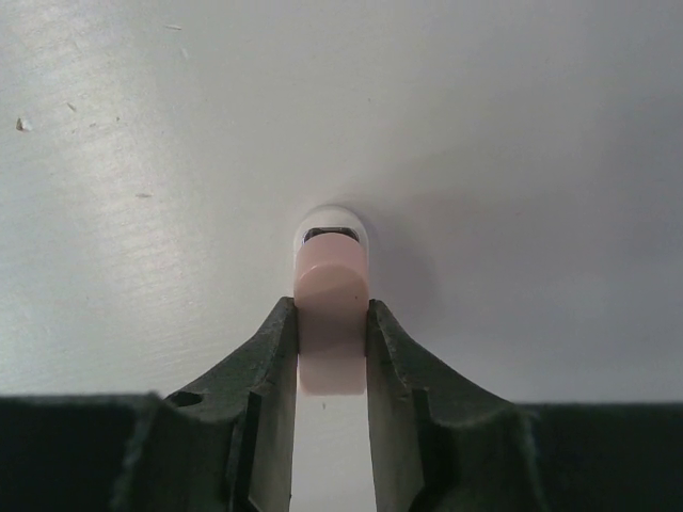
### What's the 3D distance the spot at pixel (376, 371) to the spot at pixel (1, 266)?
approximately 150 millimeters

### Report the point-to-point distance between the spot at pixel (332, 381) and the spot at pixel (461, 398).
approximately 81 millimeters

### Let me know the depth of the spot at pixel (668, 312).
approximately 184 millimeters

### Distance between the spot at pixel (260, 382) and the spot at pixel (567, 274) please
approximately 140 millimeters

